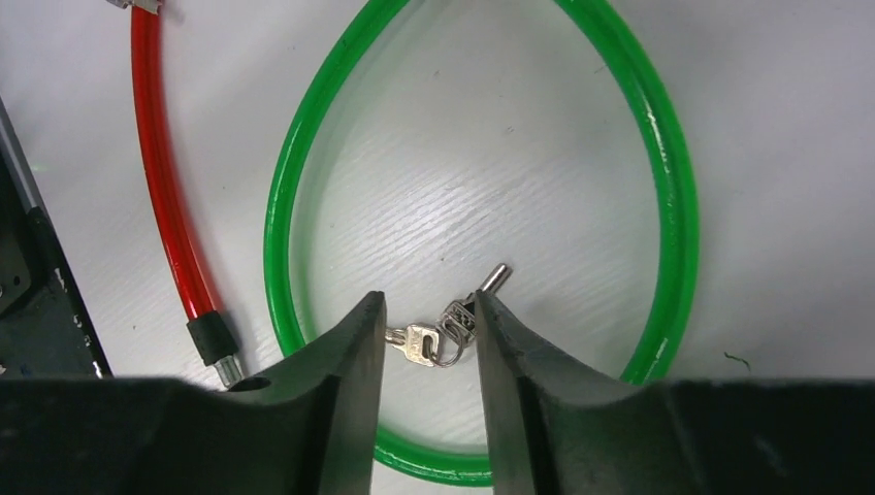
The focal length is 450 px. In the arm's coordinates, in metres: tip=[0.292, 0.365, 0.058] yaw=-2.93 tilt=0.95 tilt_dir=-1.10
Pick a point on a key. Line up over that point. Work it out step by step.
Key: pixel (417, 339)
Going straight down, the gripper lands at: (469, 289)
Offset right in the picture ≈ -0.023 m
Offset up in the picture ≈ -0.024 m
Picture right, in the arm's axes = (cos(yaw), sin(yaw)) = (cos(-2.93), sin(-2.93)) = (-0.978, -0.210)
Picture up, in the arm's axes = (-sin(yaw), cos(yaw)) = (0.210, -0.978)
Move = offset right * picture right + offset up * picture up = -0.023 * (-0.978, -0.210) + (-0.024) * (0.210, -0.978) = (0.017, 0.028) m
New position = tip + move = (0.292, 0.365) + (0.017, 0.028) = (0.309, 0.393) m
Length of the move = sqrt(0.017^2 + 0.028^2) = 0.033 m
Lined up already (within 0.02 m)? 0.033 >= 0.02, so no
